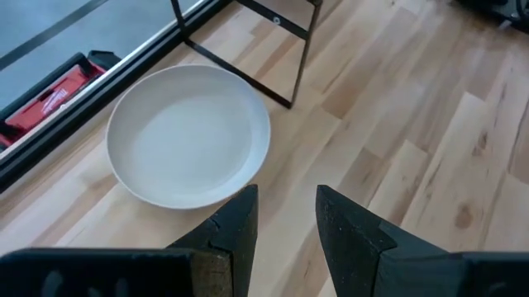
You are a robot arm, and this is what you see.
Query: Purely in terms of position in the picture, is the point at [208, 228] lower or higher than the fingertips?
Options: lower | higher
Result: lower
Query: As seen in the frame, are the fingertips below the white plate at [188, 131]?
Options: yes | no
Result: yes
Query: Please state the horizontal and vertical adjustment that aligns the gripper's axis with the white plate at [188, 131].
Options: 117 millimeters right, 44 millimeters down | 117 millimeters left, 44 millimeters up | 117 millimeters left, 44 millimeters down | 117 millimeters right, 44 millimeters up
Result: 117 millimeters left, 44 millimeters down
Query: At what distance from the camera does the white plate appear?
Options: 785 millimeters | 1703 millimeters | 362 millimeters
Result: 362 millimeters
